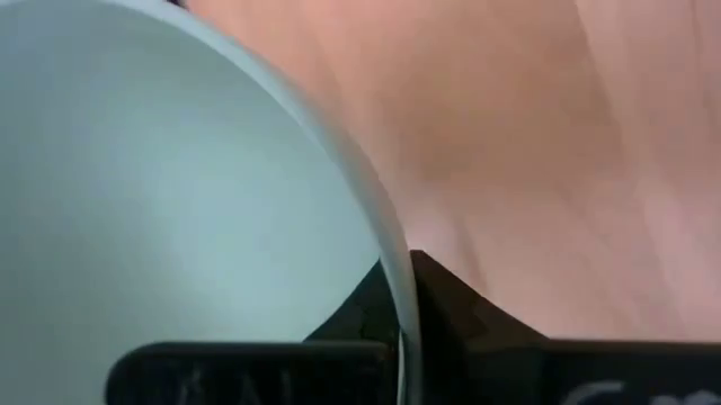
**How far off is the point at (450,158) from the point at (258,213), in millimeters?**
Best guess: 77 millimeters.

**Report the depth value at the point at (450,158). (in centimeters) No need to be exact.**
14 centimeters.

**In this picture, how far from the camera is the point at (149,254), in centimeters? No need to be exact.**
It's 13 centimeters away.

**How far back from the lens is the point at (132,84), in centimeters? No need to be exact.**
It's 11 centimeters away.

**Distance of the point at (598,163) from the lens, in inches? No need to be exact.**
Approximately 4 inches.

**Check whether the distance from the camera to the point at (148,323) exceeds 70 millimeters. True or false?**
True.

